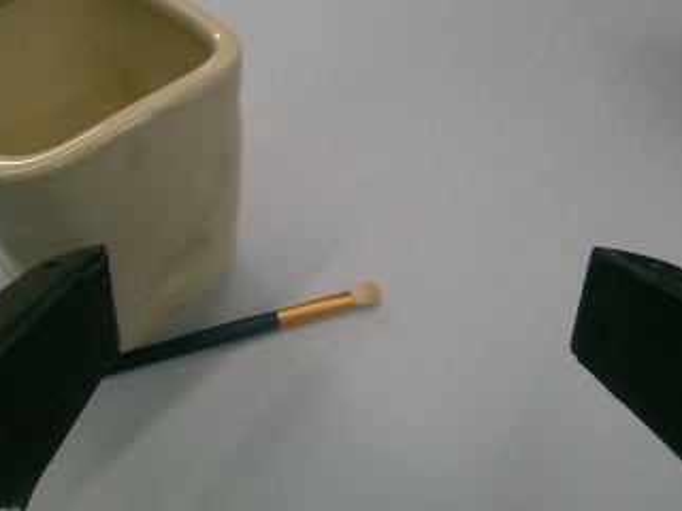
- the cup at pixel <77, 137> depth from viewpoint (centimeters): 10.0
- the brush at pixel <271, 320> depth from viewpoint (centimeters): 20.0
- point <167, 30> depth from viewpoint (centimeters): 14.2
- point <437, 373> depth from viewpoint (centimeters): 20.6
